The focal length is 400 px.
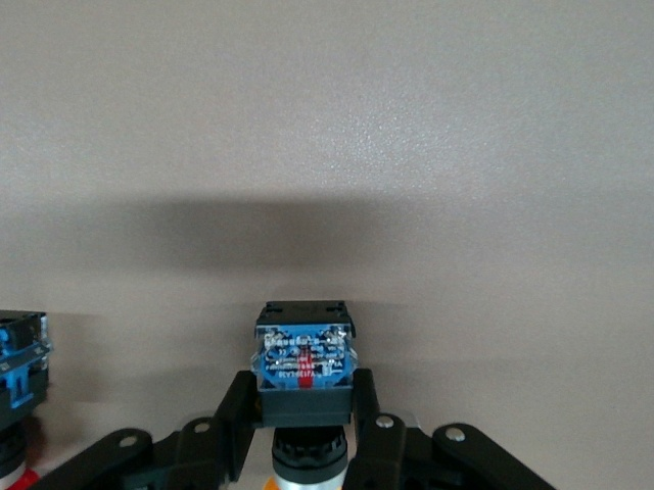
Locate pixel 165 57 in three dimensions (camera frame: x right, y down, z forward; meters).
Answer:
(-0.062, -0.072, 0.149)

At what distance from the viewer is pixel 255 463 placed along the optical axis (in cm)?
17.2

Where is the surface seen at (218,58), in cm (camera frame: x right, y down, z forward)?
(-4.2, -7.1, 14.9)

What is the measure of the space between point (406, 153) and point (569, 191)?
2.62 inches

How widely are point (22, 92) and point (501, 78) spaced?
0.600ft

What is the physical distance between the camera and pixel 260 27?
0.481 feet

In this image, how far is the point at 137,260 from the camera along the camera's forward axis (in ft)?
0.525

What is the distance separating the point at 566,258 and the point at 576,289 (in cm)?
1.4

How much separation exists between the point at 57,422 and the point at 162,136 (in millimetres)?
132

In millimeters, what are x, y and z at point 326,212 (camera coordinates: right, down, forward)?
(-1, -13, 157)

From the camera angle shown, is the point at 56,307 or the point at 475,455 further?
the point at 56,307

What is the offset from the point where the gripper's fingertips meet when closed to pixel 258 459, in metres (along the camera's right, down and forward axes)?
(-0.020, 0.034, 0.008)

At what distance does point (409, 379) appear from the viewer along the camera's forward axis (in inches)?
6.55

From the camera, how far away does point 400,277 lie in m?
0.160

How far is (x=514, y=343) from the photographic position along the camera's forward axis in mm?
164

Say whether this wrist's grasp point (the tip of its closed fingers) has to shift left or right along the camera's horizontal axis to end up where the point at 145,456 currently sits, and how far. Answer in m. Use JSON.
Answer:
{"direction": "left", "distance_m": 0.039}

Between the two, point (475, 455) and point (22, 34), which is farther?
point (22, 34)

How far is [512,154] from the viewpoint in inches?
6.02

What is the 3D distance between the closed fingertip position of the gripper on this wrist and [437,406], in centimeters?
5.8

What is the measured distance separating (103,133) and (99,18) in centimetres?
4.2

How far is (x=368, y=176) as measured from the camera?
0.507 feet

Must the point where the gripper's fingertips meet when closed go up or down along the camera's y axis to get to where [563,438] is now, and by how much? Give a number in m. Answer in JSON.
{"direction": "down", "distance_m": 0.023}

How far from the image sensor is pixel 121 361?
0.166 m

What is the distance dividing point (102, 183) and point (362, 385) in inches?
5.01
